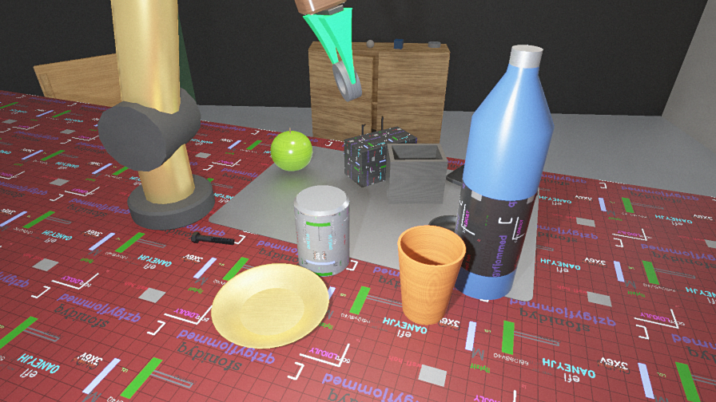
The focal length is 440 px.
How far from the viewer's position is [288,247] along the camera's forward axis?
66.6 cm

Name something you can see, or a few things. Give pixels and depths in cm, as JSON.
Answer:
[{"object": "can", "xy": [323, 230], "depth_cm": 56.2}, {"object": "bin", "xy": [415, 173], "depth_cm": 73.8}, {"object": "bottle", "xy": [503, 176], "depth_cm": 47.7}, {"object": "plate", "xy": [269, 305], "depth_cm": 55.9}]

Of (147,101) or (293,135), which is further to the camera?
(293,135)

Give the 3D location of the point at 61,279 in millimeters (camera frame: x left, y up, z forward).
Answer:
(410, -109, 604)

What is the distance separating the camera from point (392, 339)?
1.707 ft

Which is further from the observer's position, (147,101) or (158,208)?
(158,208)

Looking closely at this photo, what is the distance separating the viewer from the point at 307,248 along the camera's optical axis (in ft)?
1.917

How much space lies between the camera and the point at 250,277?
58.8 centimetres

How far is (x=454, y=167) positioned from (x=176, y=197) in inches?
20.73

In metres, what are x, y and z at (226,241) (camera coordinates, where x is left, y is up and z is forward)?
(0.199, -0.061, 0.662)

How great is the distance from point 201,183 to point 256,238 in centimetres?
16.4

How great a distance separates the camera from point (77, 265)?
24.77 inches

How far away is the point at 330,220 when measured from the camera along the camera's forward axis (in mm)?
556

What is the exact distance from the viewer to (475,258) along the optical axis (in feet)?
1.791

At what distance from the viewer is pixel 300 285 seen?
1.914ft

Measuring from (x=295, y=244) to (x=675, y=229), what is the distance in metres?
0.617

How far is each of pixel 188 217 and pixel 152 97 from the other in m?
0.195

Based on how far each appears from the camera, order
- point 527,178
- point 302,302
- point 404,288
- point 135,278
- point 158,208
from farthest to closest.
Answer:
point 158,208
point 135,278
point 302,302
point 404,288
point 527,178
